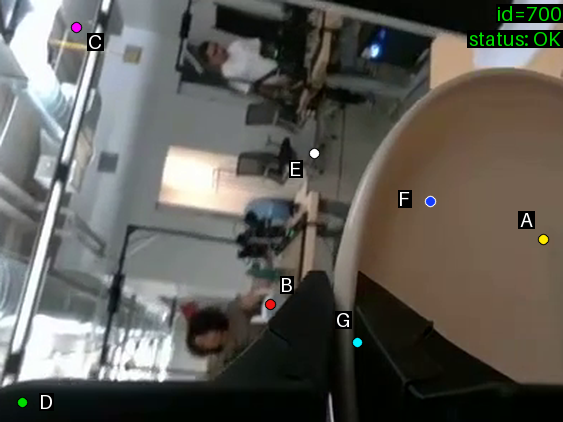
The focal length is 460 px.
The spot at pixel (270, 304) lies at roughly 2.45 metres from the camera.
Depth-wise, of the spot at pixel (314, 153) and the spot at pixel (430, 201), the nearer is the spot at pixel (430, 201).
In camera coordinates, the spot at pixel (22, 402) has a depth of 0.03 metres.
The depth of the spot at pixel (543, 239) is 0.15 metres.
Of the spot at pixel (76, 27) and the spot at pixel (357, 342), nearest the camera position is the spot at pixel (357, 342).
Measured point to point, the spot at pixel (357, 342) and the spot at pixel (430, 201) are 0.07 metres apart.
